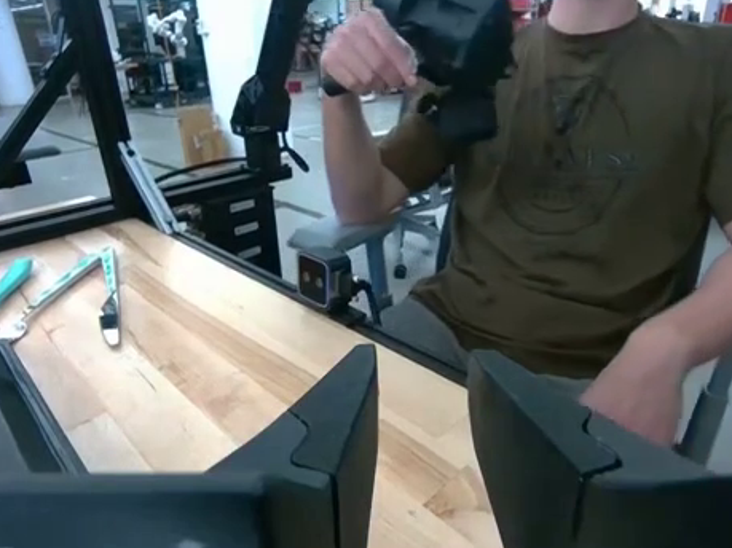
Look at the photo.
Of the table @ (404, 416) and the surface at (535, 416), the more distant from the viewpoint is the table @ (404, 416).
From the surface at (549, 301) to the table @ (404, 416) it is 27.1 cm.
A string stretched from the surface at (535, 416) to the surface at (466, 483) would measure 23.3 cm.
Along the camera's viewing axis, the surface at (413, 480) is 28.6 cm out.
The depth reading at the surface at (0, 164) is 61.1 cm.
